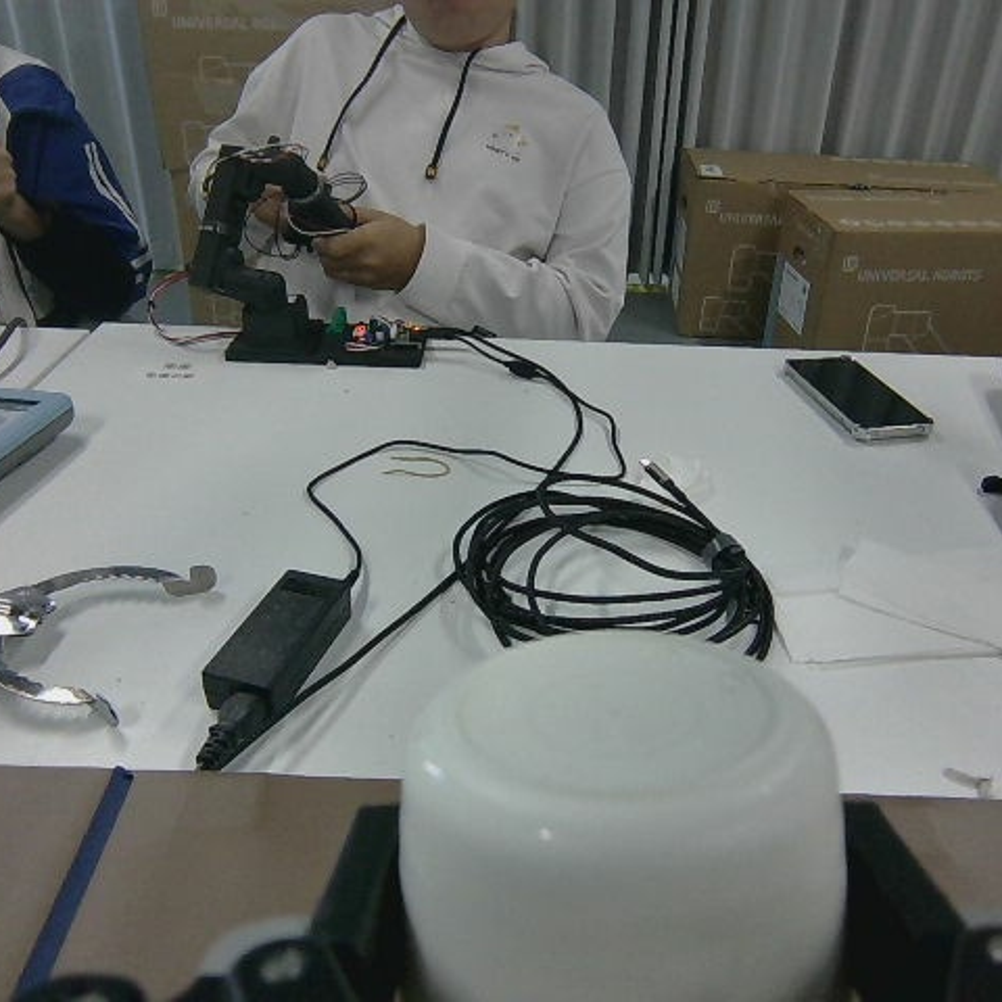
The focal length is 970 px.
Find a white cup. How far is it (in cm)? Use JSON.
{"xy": [625, 829], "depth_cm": 10.4}
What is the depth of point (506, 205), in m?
1.26
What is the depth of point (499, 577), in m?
0.67
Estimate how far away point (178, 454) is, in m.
0.81
